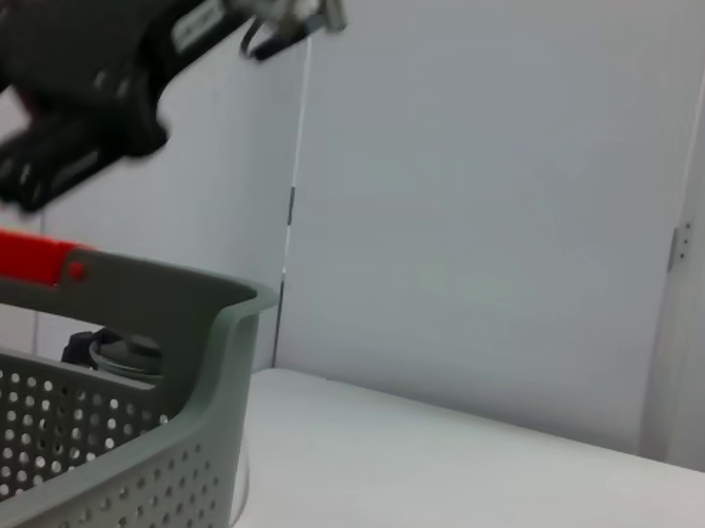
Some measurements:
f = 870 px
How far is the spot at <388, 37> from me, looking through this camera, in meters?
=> Approximately 0.912 m.
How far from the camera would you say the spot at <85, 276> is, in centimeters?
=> 42.8 cm, roughly.
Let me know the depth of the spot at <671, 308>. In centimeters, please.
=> About 87.2 cm.
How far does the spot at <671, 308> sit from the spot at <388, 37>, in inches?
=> Close to 15.5 in.
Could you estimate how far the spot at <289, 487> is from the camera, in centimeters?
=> 64.0 cm or so.
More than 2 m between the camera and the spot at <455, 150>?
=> no
